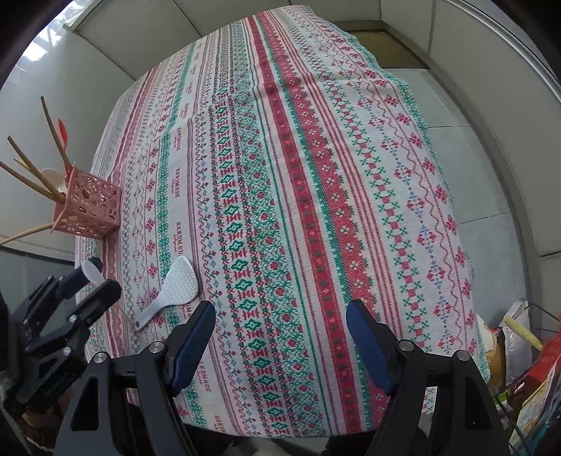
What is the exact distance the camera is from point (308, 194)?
0.185 meters

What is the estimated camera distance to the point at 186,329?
0.091m

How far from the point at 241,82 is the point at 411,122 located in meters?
0.230

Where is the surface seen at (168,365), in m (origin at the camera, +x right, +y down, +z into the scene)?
(-0.045, 0.047, 0.068)

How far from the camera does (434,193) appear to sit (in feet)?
0.501

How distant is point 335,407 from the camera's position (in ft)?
0.488

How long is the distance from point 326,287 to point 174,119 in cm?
32.9

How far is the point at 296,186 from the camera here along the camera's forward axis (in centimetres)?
19.0

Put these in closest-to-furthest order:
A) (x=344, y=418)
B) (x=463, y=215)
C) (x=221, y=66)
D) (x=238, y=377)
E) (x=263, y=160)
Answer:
(x=344, y=418)
(x=238, y=377)
(x=263, y=160)
(x=221, y=66)
(x=463, y=215)

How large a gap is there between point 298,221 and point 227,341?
0.419ft

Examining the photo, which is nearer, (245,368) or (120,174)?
(245,368)

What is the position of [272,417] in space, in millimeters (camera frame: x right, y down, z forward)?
(-9, 165, 161)

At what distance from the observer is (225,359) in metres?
0.183

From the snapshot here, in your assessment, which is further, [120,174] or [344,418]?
[120,174]

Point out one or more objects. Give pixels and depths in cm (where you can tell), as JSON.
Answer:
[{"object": "pink perforated plastic utensil holder", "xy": [88, 207]}, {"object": "table", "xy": [316, 210], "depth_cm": 18.2}]

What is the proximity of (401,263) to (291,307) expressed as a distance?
0.098 metres

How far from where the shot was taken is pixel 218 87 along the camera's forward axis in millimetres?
256

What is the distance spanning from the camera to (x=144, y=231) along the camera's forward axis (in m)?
0.236
